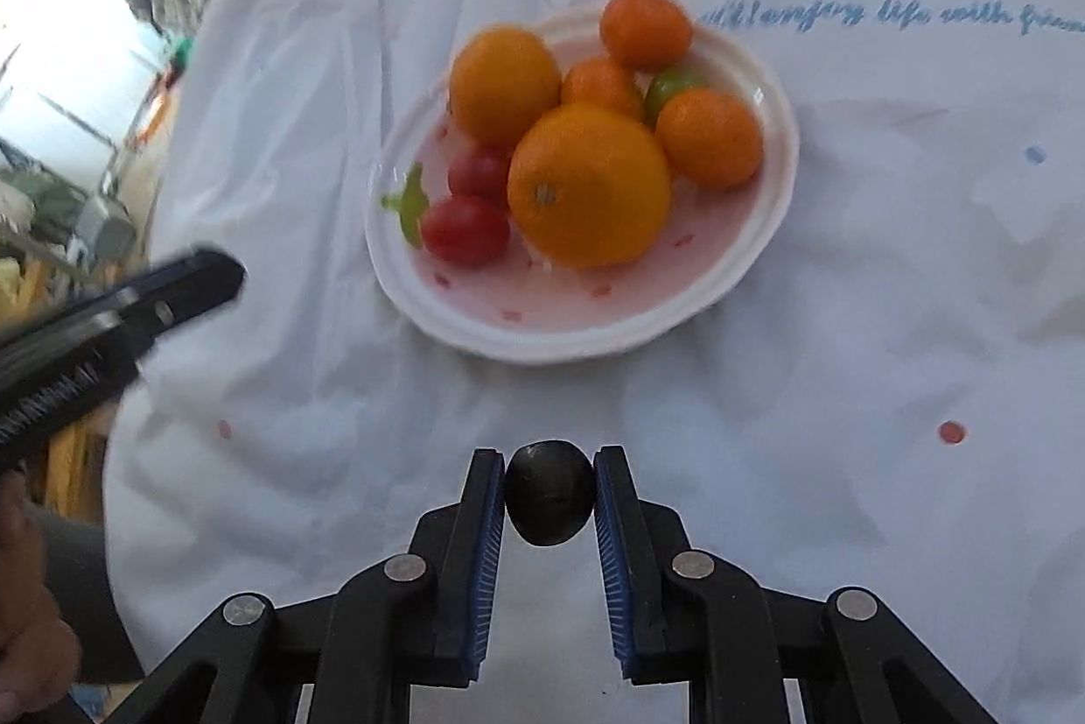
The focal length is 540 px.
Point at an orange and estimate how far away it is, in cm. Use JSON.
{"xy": [591, 179], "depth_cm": 18.2}
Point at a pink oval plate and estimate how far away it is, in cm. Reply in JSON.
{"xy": [523, 309], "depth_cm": 22.1}
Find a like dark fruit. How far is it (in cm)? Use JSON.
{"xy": [548, 474], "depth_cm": 11.2}
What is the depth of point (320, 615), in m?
0.069
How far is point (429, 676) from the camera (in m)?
0.063
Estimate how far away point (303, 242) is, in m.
0.268
